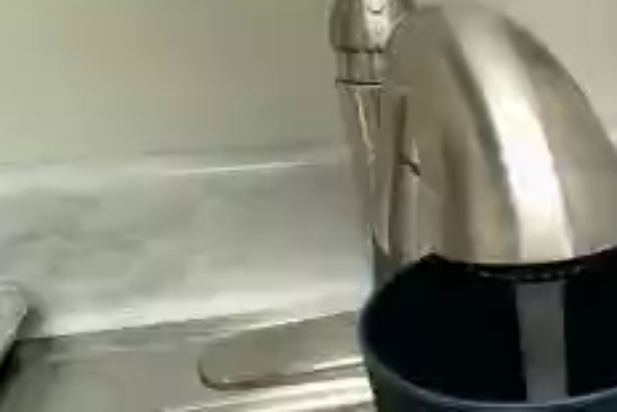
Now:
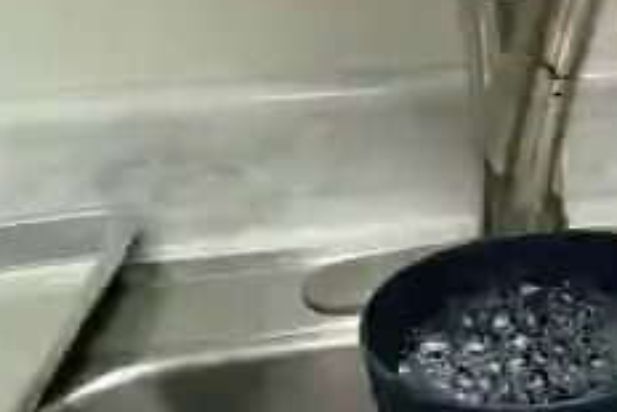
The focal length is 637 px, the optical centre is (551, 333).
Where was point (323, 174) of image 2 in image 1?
[225, 244]
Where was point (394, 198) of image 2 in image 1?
[299, 265]
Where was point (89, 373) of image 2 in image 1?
out of view
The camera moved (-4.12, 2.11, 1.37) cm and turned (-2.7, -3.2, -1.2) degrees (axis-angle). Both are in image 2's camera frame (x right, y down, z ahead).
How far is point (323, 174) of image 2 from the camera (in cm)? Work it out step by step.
In image 1: (225, 244)
Lens distortion: small
Without the rotation = (225, 244) rotated by (2.7, 3.2, 1.2) degrees = (269, 210)
Disparity in x = 269 - 323 = -54 px
Pixels from centre = 269 - 551 = -282 px
Depth = (focal length * move right - pixels from centre * move ahead) / disparity = (637 * (-4.12) - (-282) * 1.37) / (-54) = (-2624.44 - (-386.34)) / (-54) = -2238.1 / (-54) = 41.4 cm
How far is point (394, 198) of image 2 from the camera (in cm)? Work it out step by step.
In image 1: (299, 265)
Lens distortion: small
Without the rotation = (299, 265) rotated by (2.7, 3.2, 1.2) degrees = (340, 231)
Disparity in x = 340 - 394 = -54 px
Pixels from centre = 340 - 551 = -211 px
Depth = (focal length * move right - pixels from centre * move ahead) / disparity = (637 * (-4.12) - (-211) * 1.37) / (-54) = (-2624.44 - (-289.07)) / (-54) = -2335.37 / (-54) = 43.2 cm
